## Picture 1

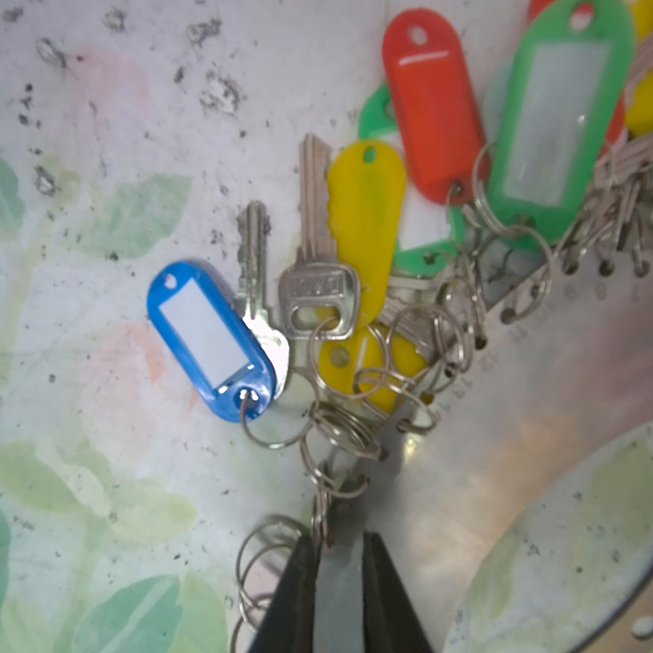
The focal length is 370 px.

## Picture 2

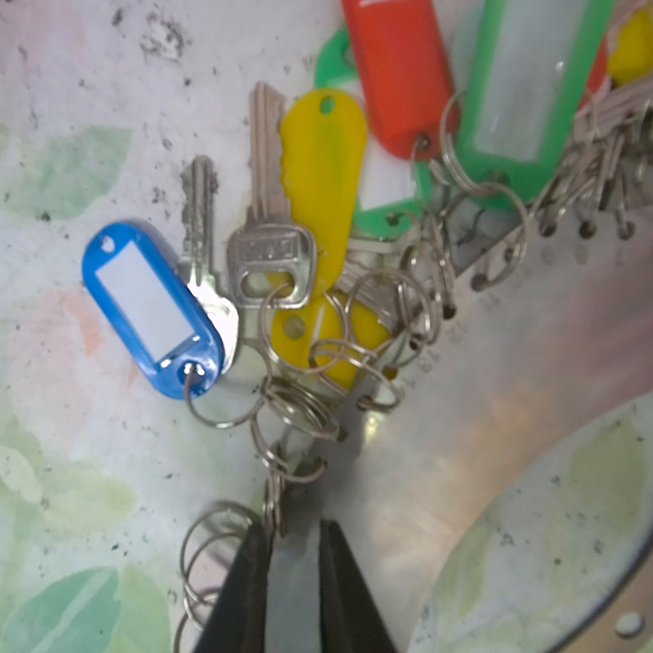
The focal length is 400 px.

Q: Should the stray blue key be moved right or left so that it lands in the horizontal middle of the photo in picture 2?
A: right
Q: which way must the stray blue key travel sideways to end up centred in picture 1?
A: right
